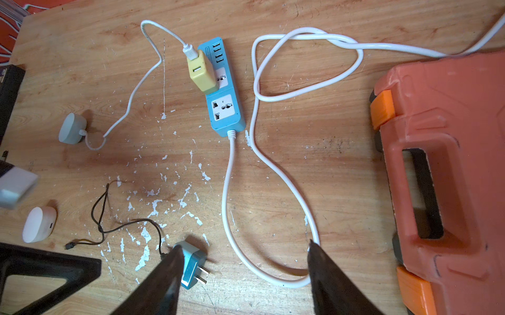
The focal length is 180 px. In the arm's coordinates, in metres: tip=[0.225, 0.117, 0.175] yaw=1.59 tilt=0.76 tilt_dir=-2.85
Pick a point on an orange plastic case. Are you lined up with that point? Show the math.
Orange plastic case: pixel (448, 94)
Going straight down, the gripper lands at: (276, 223)
Gap right in the picture ≈ 0.186 m
Gap up in the picture ≈ 0.128 m
Picture right, in the arm's axes = (cos(yaw), sin(yaw)) = (cos(1.59), sin(1.59)) = (-0.019, 1.000)
Picture up, in the arm's axes = (-sin(yaw), cos(yaw)) = (-1.000, -0.019)
Move = gap right * picture right + gap up * picture up = 0.186 * (-0.019, 1.000) + 0.128 * (-1.000, -0.019) = (-0.132, 0.184) m
Target = tip + move = (0.225, 0.117) + (-0.132, 0.184) = (0.093, 0.301) m
Distance to move = sqrt((-0.132)^2 + 0.184^2) = 0.226 m
Lined up (within 0.02 m)? 0.226 >= 0.02, so no
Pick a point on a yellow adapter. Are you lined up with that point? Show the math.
Yellow adapter: pixel (200, 68)
Going straight down, the gripper lands at: (276, 223)
Gap right in the picture ≈ -0.090 m
Gap up in the picture ≈ 0.194 m
Picture right, in the arm's axes = (cos(yaw), sin(yaw)) = (cos(1.59), sin(1.59)) = (-0.019, 1.000)
Picture up, in the arm's axes = (-sin(yaw), cos(yaw)) = (-1.000, -0.019)
Move = gap right * picture right + gap up * picture up = -0.090 * (-0.019, 1.000) + 0.194 * (-1.000, -0.019) = (-0.192, -0.094) m
Target = tip + move = (0.225, 0.117) + (-0.192, -0.094) = (0.033, 0.023) m
Distance to move = sqrt((-0.192)^2 + (-0.094)^2) = 0.214 m
Lined up (within 0.02 m)? 0.214 >= 0.02, so no
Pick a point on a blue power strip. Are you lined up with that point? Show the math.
Blue power strip: pixel (223, 101)
Going straight down, the gripper lands at: (276, 223)
Gap right in the picture ≈ -0.075 m
Gap up in the picture ≈ 0.170 m
Picture right, in the arm's axes = (cos(yaw), sin(yaw)) = (cos(1.59), sin(1.59)) = (-0.019, 1.000)
Picture up, in the arm's axes = (-sin(yaw), cos(yaw)) = (-1.000, -0.019)
Move = gap right * picture right + gap up * picture up = -0.075 * (-0.019, 1.000) + 0.170 * (-1.000, -0.019) = (-0.169, -0.078) m
Target = tip + move = (0.225, 0.117) + (-0.169, -0.078) = (0.056, 0.039) m
Distance to move = sqrt((-0.169)^2 + (-0.078)^2) = 0.186 m
Lined up (within 0.02 m)? 0.186 >= 0.02, so no
